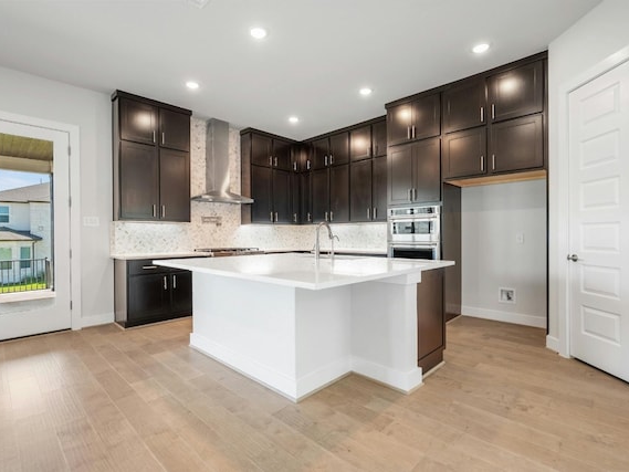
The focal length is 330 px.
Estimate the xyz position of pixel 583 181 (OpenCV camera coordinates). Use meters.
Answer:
(2.32, -0.47, 2.83)

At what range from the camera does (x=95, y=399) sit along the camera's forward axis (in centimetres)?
223

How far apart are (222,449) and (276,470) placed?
0.34m

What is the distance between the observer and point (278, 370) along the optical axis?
7.65ft

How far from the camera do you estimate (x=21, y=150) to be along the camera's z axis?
144 inches

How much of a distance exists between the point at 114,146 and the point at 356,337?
152 inches

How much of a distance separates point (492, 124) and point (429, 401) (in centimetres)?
301

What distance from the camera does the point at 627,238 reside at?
8.04ft

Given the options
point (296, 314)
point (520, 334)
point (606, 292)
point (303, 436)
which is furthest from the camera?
point (520, 334)

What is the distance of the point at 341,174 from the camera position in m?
5.72

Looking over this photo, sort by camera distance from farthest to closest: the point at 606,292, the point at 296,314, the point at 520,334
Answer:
1. the point at 520,334
2. the point at 606,292
3. the point at 296,314

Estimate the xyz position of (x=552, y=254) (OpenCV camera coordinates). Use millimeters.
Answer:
(2288, 180, 3152)

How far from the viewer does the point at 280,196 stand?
6016 millimetres

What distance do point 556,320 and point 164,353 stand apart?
376 centimetres

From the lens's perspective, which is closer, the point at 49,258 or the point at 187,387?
the point at 187,387

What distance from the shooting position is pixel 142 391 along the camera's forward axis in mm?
2328

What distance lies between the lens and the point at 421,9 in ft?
8.69

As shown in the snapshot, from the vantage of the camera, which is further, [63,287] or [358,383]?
[63,287]

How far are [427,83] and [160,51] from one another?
2.98m

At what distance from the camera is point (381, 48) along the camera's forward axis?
3.20 m

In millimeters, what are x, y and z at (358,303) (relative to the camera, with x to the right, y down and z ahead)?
(351, 533, 2586)

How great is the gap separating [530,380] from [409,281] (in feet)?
4.15

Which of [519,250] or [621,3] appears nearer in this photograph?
[621,3]
